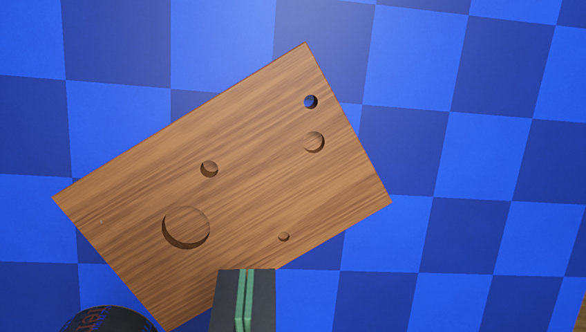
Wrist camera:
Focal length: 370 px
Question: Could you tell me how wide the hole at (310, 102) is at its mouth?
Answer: 0.6 cm

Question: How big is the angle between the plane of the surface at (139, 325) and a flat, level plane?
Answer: 90 deg

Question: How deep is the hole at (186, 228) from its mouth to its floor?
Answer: 0.7 cm

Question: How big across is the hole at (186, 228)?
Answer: 2.2 cm

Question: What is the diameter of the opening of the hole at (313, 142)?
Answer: 1.0 cm

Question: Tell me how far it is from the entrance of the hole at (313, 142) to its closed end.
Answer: 0.7 cm

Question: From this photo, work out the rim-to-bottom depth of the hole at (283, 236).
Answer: 0.3 cm

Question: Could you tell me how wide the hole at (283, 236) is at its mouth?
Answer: 0.5 cm

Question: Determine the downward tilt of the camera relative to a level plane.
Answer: 74 deg

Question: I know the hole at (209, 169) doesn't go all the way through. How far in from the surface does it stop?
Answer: 1.0 cm

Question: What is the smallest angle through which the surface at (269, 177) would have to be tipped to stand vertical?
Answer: 90 deg

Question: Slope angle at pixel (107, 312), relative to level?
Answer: 90 deg

